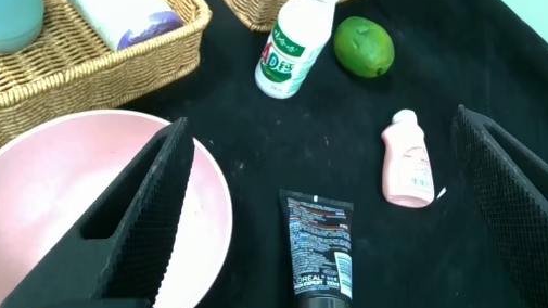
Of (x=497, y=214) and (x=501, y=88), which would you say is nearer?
(x=497, y=214)

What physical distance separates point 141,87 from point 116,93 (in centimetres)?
2.4

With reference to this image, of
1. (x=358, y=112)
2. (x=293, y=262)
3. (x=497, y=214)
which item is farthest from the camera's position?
(x=358, y=112)

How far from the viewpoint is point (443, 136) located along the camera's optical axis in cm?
42.9

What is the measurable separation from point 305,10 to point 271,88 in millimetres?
96

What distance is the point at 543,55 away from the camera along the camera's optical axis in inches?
23.58

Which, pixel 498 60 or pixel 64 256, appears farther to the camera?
pixel 498 60

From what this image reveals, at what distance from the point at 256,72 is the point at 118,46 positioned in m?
0.13

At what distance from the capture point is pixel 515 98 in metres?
0.51

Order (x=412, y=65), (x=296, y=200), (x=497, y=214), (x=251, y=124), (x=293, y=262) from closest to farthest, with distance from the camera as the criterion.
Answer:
(x=497, y=214)
(x=293, y=262)
(x=296, y=200)
(x=251, y=124)
(x=412, y=65)

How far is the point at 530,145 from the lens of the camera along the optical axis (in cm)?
47.4

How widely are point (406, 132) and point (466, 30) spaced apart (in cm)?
30.6

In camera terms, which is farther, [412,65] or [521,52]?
[521,52]

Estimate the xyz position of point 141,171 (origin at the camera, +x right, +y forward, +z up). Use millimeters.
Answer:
(-34, 94, -5)

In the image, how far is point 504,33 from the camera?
0.59 meters

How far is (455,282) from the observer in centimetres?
34.1

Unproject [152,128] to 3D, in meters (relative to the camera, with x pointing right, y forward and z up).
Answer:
(-0.085, 0.251, 0.018)

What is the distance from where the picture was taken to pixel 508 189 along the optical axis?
0.282ft

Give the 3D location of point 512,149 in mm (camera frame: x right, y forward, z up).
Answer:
(66, 92, 1)

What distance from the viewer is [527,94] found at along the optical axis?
20.79 inches

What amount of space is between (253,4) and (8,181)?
0.928ft

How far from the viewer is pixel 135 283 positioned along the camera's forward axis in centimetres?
7.9

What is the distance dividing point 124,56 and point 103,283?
242 millimetres
